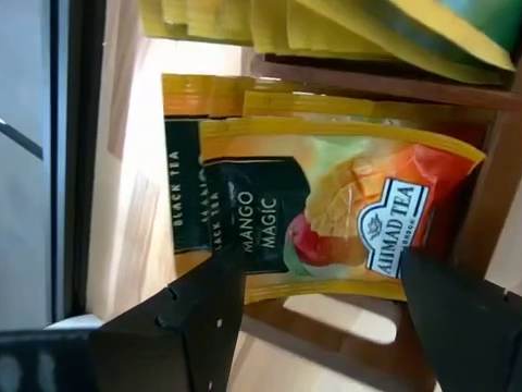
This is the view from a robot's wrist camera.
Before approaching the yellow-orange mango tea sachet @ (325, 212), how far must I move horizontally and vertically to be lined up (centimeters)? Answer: Left 0.2 centimetres; up 1.8 centimetres.
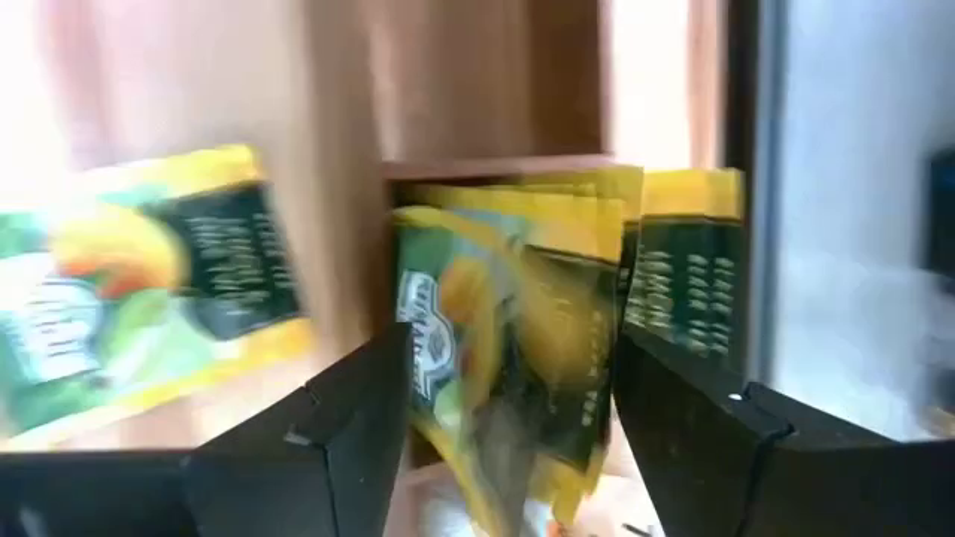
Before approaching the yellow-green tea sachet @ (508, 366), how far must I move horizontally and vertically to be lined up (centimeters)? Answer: Left 0.3 centimetres; down 0.3 centimetres.
